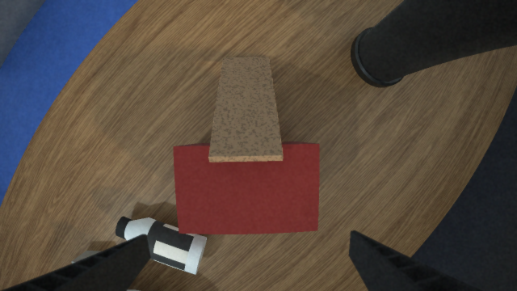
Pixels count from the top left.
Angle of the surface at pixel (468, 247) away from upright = 0 deg
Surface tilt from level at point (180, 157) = 0 deg
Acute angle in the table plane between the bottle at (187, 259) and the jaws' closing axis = 19 deg
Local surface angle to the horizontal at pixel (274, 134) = 45 deg
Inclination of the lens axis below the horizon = 87 deg
